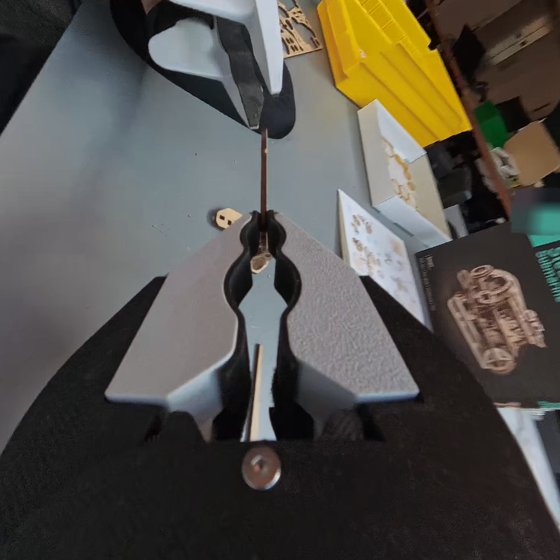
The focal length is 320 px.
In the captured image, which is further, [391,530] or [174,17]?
[174,17]

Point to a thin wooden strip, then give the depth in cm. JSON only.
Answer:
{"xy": [263, 174], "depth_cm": 15.8}

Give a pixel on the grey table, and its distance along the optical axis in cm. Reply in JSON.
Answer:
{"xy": [90, 170], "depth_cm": 17.0}

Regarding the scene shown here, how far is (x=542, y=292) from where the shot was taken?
1.161ft

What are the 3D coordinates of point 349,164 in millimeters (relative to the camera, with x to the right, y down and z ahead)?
(91, -157, 411)

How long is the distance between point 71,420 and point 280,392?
169mm

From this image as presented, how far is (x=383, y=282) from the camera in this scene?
35.6 centimetres

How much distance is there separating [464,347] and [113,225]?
0.395m

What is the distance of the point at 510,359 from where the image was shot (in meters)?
0.364

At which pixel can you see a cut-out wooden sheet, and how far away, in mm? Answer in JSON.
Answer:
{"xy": [294, 24], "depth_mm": 418}

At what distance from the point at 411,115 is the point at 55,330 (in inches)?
23.04

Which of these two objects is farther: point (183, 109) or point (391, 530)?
point (183, 109)

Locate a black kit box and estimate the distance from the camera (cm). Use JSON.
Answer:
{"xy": [506, 315], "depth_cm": 37.4}

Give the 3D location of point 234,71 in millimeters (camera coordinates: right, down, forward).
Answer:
(-28, -129, 180)

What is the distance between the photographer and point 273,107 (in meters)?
0.286

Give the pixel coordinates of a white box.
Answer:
(393, 157)

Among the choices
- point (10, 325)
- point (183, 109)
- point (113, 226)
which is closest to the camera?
point (10, 325)

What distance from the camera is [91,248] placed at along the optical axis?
0.534 feet

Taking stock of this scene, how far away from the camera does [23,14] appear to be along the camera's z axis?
0.810m

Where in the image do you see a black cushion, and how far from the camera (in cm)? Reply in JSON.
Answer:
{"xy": [281, 115], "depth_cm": 29.3}

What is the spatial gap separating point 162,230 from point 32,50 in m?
0.239

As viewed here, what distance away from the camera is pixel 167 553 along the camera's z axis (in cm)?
4.6

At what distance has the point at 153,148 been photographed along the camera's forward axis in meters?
0.203
